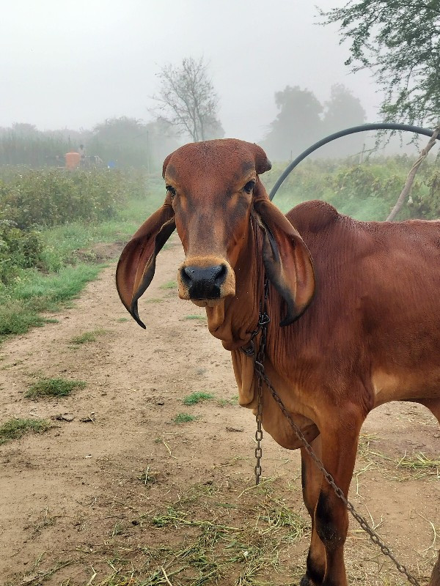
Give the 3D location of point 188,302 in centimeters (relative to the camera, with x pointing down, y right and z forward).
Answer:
(17, -54, 802)

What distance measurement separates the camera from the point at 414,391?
2326 millimetres

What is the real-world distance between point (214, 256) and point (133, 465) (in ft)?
8.28

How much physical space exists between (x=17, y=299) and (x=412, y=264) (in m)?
6.26

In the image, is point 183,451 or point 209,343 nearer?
point 183,451

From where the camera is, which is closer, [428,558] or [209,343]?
[428,558]

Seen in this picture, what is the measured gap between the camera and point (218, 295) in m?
1.65

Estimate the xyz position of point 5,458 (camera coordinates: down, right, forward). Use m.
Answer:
(1.29, -1.67, 3.62)

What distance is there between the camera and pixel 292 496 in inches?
130

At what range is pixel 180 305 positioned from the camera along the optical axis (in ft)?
25.6

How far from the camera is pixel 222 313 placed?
2.09 m

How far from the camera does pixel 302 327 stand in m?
2.16

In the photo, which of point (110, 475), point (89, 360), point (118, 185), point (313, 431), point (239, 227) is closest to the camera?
point (239, 227)

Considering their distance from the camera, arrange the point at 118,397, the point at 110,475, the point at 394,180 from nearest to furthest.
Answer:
1. the point at 110,475
2. the point at 118,397
3. the point at 394,180

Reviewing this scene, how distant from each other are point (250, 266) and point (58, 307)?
5.73 m

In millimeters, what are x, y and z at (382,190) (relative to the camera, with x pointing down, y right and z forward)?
(-3300, 5240, 15047)

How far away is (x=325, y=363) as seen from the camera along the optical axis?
2086 mm

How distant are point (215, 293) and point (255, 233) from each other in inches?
26.9

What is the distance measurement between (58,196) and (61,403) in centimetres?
1005

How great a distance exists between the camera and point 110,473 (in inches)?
139

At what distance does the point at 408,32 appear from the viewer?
9211 millimetres

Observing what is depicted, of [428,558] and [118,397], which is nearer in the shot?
[428,558]

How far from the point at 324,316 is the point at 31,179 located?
1339cm
